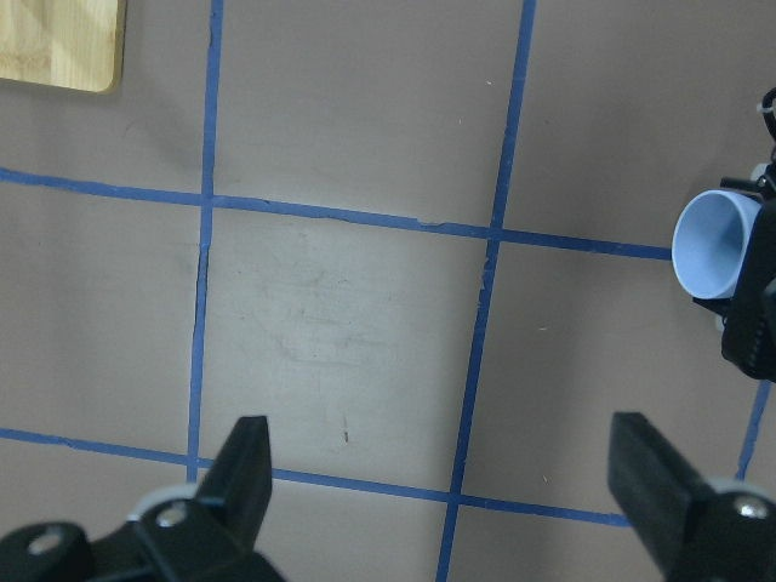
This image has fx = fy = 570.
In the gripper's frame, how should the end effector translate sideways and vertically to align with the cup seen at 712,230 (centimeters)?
It's 21.7 cm right and 2.6 cm up.
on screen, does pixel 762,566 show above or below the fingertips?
In the photo, pixel 762,566 is below the fingertips.
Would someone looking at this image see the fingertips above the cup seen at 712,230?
No.
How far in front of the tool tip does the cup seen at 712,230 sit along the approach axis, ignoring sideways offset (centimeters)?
Looks like 28.1 cm.
